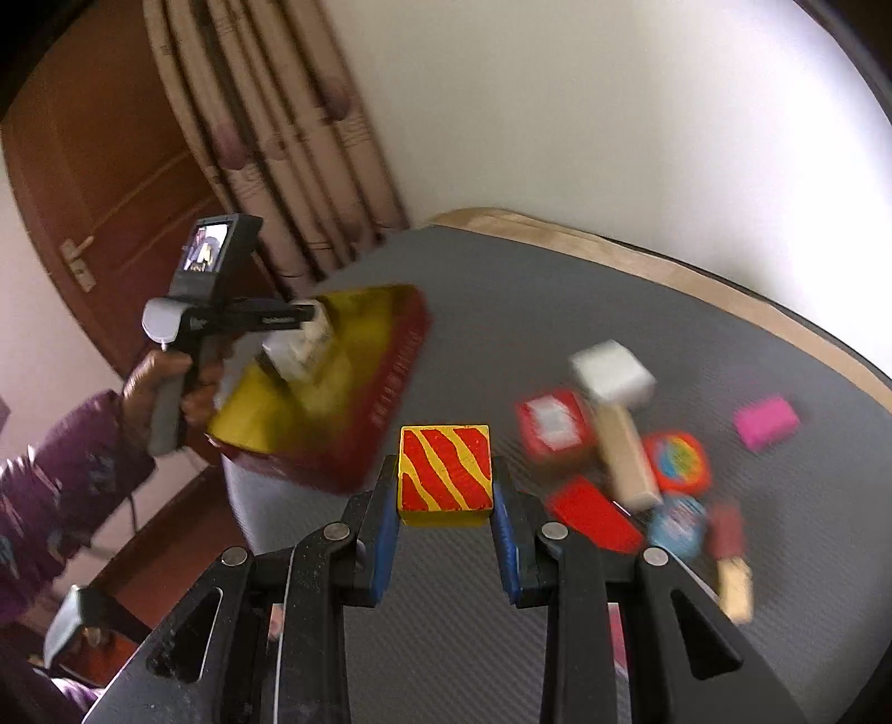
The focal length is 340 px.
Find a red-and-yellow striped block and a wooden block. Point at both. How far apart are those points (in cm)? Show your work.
Red-and-yellow striped block: pixel (446, 468), depth ≈ 10.5 cm
Wooden block: pixel (628, 457), depth ≈ 20.5 cm
Offset across the image ≈ 12.6 cm
Depth offset = 20.5 - 10.5 = 10.0 cm
Straight-line distance = sqrt(offset across the image^2 + depth offset^2) = sqrt(12.6^2 + 10.0^2) = 16.1 cm
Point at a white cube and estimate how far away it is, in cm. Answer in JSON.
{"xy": [611, 371], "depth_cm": 24.8}
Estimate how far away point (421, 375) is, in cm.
35.2
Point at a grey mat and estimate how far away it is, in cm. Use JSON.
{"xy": [558, 312], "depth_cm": 36.1}
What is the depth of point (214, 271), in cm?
21.6
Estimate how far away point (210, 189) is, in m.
0.674
